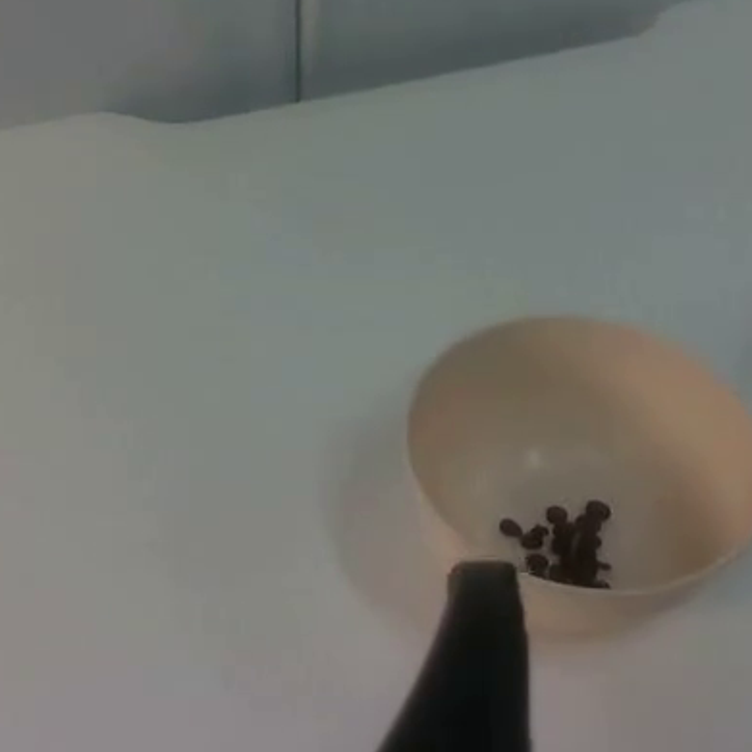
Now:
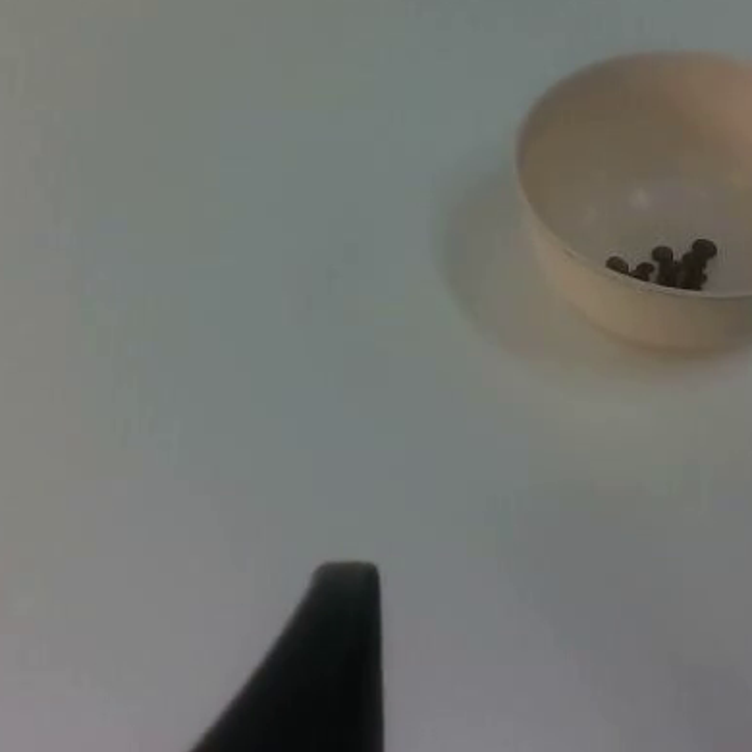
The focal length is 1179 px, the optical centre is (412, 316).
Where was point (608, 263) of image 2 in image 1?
[501, 526]
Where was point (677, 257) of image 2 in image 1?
[571, 519]
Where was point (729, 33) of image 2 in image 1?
[618, 273]
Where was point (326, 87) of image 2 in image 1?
[215, 326]
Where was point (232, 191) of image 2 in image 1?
[110, 444]
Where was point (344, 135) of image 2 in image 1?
[231, 380]
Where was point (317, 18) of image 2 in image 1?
[207, 249]
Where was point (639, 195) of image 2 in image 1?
[531, 451]
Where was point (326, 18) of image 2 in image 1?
[217, 249]
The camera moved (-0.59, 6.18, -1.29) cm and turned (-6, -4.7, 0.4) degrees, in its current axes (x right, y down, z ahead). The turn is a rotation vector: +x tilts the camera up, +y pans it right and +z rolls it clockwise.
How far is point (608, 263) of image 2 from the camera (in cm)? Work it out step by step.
Match in image 1: (501, 526)
Lens distortion: small
Without the rotation = (501, 526) rotated by (6, 4.7, -0.4) degrees = (598, 401)
Shift in y = 401 - 263 = 138 px
Pixels from centre = 401 - 316 = 85 px
Depth = (focal length * move down - pixels from centre * move ahead) / shift = (1179 * 6.18 - 85 * (-1.29)) / 138 = (7286.22 - (-109.65)) / 138 = 7395.87 / 138 = 53.6 cm
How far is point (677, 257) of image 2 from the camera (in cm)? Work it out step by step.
Match in image 1: (571, 519)
Lens distortion: small
Without the rotation = (571, 519) rotated by (6, 4.7, -0.4) degrees = (669, 394)
Shift in y = 394 - 257 = 137 px
Pixels from centre = 394 - 316 = 78 px
Depth = (focal length * move down - pixels from centre * move ahead) / shift = (1179 * 6.18 - 78 * (-1.29)) / 137 = (7286.22 - (-100.62)) / 137 = 7386.84 / 137 = 53.9 cm
